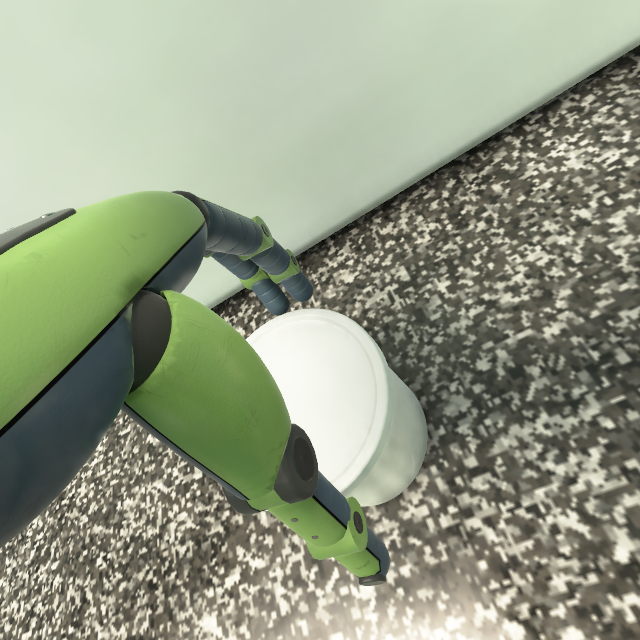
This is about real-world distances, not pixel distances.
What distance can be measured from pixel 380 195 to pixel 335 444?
22.9 centimetres

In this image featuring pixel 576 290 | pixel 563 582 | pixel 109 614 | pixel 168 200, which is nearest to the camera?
pixel 168 200

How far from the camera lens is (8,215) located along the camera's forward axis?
0.255 meters

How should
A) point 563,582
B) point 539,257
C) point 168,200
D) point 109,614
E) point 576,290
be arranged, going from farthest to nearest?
point 109,614 > point 539,257 > point 576,290 > point 563,582 > point 168,200

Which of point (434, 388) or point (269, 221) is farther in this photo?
point (269, 221)

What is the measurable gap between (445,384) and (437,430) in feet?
0.103

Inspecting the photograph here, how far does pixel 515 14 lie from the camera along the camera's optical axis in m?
0.243

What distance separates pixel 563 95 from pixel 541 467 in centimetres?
29.5

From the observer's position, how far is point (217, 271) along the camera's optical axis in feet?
1.138

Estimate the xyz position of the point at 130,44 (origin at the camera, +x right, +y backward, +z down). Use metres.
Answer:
(-0.100, -0.202, -0.145)

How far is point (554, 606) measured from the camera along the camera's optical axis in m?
0.192

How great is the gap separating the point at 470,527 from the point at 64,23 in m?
0.343

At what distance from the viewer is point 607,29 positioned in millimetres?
268

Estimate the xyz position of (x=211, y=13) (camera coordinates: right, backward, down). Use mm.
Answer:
(-57, -201, -161)

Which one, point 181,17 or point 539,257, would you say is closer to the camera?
point 181,17

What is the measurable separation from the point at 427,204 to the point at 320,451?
0.794 ft

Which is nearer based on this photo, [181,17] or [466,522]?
[181,17]

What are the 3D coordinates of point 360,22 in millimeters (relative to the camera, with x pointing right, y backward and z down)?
(24, -223, -173)

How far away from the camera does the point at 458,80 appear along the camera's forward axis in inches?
10.52

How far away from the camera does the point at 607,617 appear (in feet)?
0.597

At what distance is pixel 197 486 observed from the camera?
322 mm

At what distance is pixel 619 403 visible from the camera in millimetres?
214
